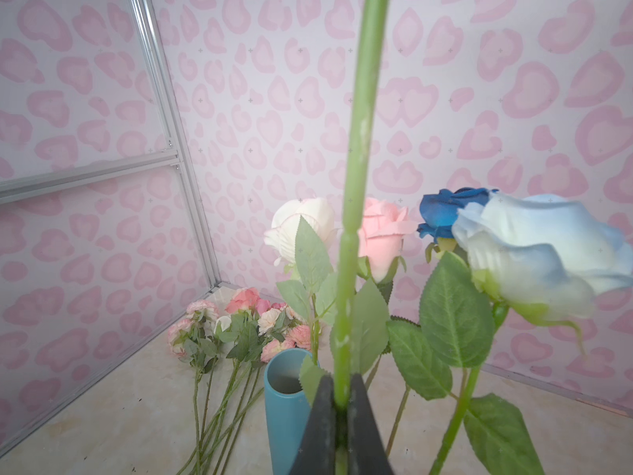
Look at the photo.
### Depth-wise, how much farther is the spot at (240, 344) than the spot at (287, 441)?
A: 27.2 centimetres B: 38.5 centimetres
A

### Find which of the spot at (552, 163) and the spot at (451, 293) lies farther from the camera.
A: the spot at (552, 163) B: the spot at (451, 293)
A

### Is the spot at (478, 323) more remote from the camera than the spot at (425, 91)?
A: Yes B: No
B

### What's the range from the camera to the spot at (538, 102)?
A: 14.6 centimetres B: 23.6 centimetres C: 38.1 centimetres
C

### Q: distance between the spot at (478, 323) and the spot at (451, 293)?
2.0 centimetres

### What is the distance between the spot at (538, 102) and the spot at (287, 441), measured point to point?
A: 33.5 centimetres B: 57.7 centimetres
B

